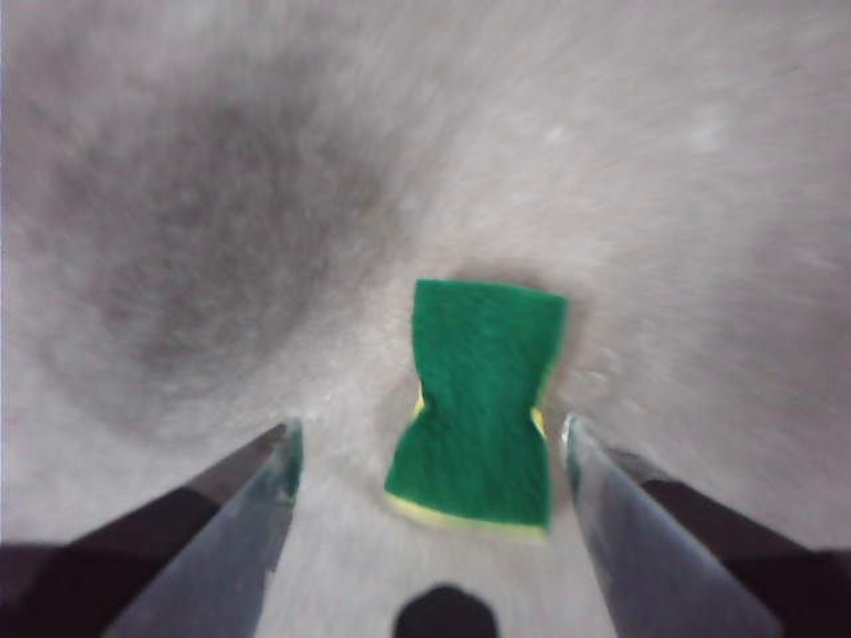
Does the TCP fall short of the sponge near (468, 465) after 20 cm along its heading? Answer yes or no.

no

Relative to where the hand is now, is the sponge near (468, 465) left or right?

right

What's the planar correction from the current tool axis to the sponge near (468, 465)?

right by 1.3 cm and down by 7.1 cm

